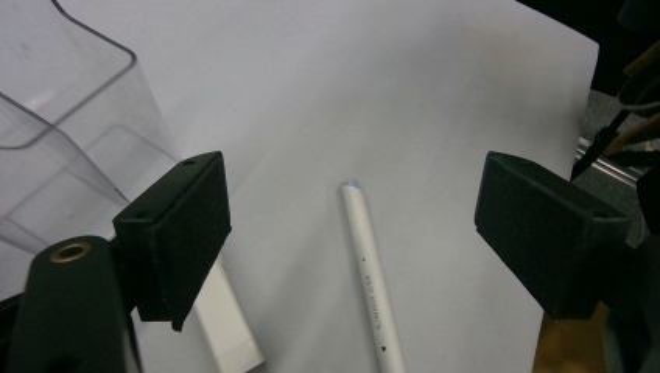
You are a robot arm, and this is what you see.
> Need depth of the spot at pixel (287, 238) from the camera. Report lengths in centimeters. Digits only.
20.6
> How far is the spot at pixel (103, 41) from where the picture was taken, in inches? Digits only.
5.8
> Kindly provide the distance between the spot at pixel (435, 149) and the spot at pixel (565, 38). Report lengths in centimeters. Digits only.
20.5
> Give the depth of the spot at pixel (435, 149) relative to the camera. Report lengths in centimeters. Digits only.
24.9
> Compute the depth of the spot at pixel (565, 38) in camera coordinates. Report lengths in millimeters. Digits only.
324
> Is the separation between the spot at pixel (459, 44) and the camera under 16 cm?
Nope
